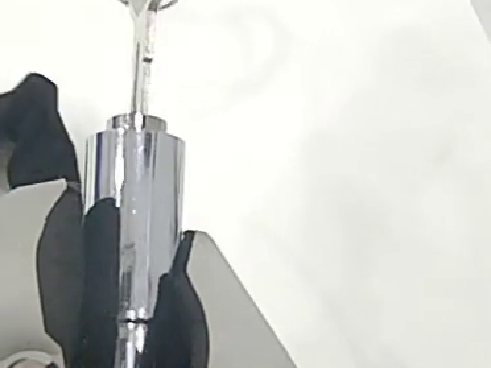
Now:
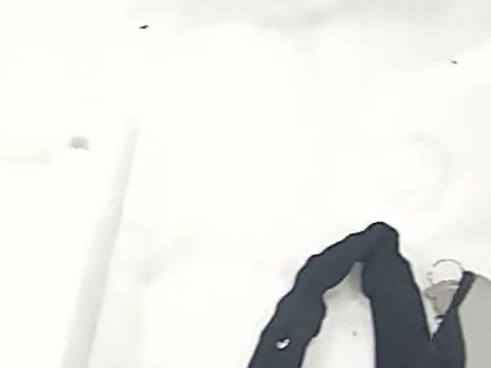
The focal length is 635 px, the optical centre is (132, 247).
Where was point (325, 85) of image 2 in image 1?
out of view
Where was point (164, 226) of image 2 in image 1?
out of view
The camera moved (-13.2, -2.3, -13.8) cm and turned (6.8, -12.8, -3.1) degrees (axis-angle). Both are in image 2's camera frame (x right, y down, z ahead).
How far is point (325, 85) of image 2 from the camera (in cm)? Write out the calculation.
Match in image 1: out of view, so can't triangulate
Depth by eye: about 49.0 cm
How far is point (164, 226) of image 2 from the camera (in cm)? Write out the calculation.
Match in image 1: out of view, so can't triangulate
Depth by eye: about 44.3 cm
